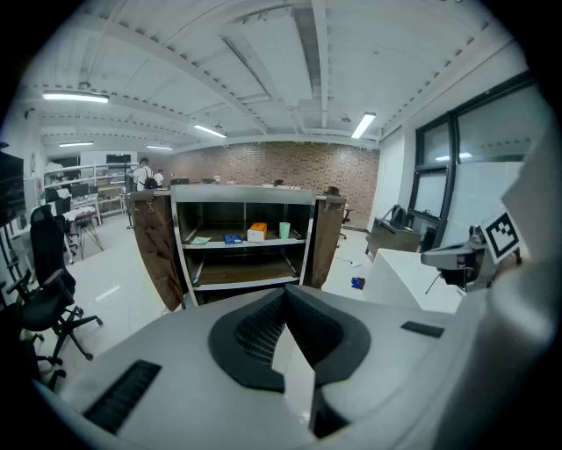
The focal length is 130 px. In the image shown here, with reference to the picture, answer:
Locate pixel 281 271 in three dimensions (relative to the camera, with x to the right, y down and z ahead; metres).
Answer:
(-0.010, 0.355, 0.973)

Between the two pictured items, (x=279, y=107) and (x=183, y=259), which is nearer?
(x=183, y=259)

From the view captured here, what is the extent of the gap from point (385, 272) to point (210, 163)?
5597 mm

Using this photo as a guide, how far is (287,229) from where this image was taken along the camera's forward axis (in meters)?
0.80

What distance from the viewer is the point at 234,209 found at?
1.03m

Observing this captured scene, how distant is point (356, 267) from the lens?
1871 millimetres

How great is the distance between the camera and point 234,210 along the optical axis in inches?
40.81

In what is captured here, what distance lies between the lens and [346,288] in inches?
56.24

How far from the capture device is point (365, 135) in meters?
2.83

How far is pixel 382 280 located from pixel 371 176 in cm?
347.7

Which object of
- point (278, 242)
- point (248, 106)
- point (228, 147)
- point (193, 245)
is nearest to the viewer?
point (193, 245)

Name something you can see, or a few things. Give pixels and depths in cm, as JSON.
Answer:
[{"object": "brick wall", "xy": [282, 162], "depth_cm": 383.2}]

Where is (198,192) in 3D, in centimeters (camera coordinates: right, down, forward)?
(-38.5, -14.5, 54.1)

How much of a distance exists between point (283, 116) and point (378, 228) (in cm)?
334.3

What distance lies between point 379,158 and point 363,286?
12.026ft

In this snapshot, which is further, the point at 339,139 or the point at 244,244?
the point at 339,139

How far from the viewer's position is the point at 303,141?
137.82 inches

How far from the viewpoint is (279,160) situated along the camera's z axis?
383.7 cm
